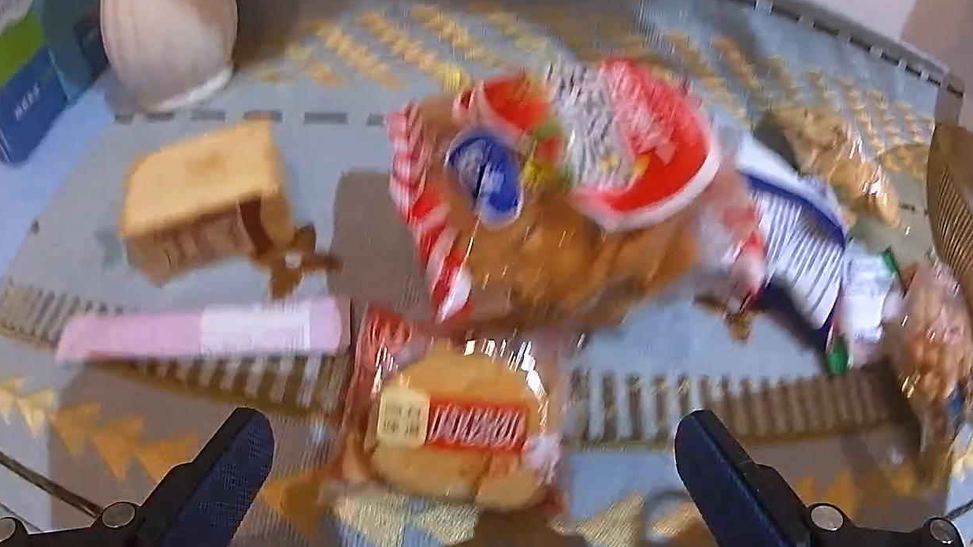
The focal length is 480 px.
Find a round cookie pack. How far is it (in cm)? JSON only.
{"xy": [459, 419], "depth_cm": 13.0}
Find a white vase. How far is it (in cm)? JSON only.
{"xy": [166, 10], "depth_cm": 20.5}
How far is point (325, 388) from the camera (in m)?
0.165
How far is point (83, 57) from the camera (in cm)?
27.9
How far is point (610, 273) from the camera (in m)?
0.129
